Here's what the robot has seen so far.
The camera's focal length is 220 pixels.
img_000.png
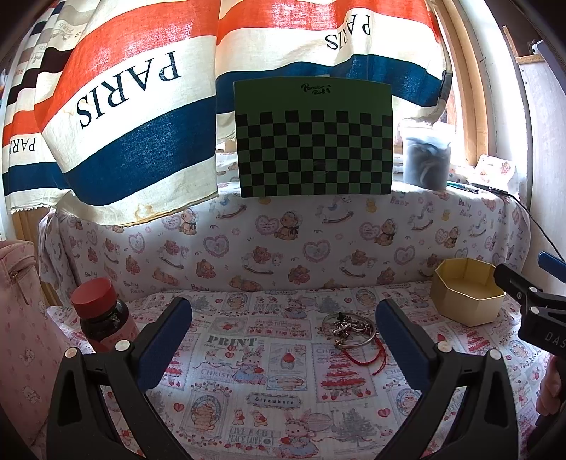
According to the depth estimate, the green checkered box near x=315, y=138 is 20.7cm from the camera.
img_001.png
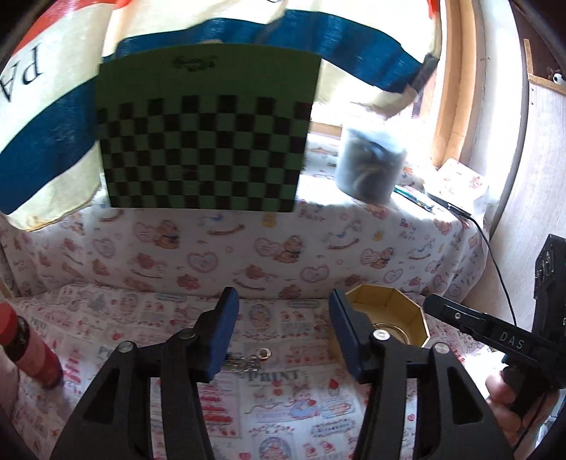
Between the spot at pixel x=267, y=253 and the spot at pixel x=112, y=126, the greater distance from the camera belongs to the spot at pixel x=267, y=253.
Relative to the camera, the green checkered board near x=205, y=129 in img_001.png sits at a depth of 13.3cm.
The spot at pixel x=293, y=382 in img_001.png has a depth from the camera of 18.6cm.
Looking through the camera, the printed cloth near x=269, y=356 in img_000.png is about 18.9cm away.
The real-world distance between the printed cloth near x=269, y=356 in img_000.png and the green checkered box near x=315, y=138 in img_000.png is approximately 22.6cm.
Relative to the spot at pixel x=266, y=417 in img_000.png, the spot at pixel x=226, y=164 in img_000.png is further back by 22.4cm.
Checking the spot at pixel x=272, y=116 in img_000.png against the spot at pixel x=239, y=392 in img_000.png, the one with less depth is the spot at pixel x=239, y=392 in img_000.png.
